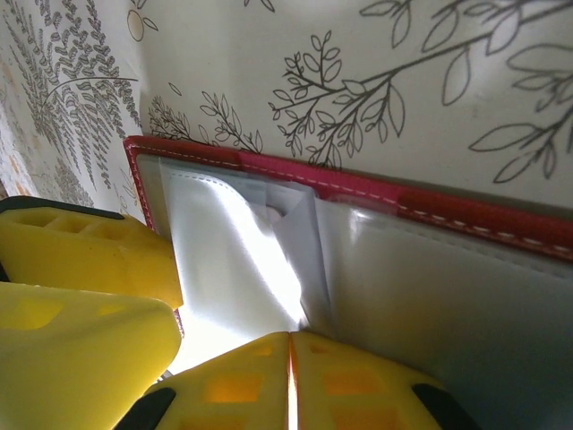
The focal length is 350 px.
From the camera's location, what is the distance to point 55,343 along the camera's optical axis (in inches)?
2.58

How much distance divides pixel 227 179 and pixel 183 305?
6.8 centimetres

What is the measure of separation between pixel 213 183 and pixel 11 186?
47.7 centimetres

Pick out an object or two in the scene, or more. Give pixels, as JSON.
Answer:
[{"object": "clear pocket", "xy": [242, 260]}]

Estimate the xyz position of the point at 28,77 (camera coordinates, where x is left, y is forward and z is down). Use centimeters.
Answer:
(14.2, 18.8, -7.5)

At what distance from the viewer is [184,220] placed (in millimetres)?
106

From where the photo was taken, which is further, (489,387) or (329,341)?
(329,341)

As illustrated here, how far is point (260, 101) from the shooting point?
2.94 inches

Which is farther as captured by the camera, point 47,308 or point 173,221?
point 173,221

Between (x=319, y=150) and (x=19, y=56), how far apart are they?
0.202 m

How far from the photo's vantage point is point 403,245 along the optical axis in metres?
0.061

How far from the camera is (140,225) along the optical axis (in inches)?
4.88

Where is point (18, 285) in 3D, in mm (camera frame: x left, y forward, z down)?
(62, 79, 16)

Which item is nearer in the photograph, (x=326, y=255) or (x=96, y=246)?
(x=326, y=255)

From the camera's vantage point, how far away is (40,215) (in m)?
0.116

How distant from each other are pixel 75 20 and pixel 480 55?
133mm

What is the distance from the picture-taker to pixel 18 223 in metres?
0.106

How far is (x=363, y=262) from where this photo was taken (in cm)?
6.8
